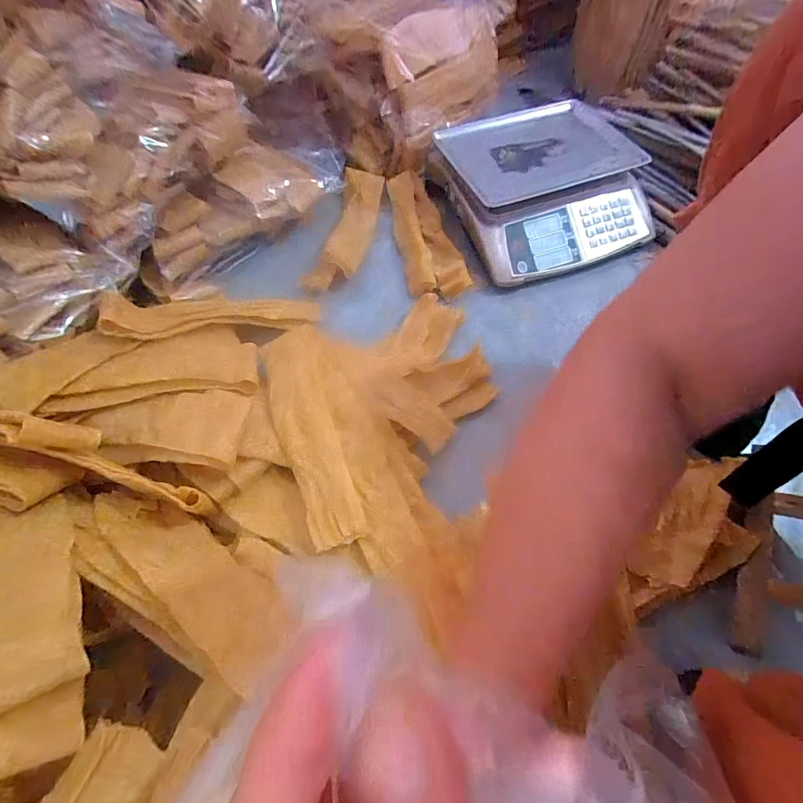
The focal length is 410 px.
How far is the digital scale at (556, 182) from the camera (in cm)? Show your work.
Endpoints: (456, 211), (651, 160)
Real size ~ 38.0 cm
Apparent size = sqrt((651 - 456)**2 + (211 - 160)**2) = 202 px
Distance from the camera = focal length * real size / apparent size = 410 * 38.0 / 202 = 77.1 cm
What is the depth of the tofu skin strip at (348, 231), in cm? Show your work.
Endpoints: (368, 172), (320, 293)
Real size ~ 24.1 cm
Apparent size = sqrt((368 - 320)**2 + (293 - 172)**2) = 130 px
Distance from the camera = focal length * real size / apparent size = 410 * 24.1 / 130 = 76.0 cm
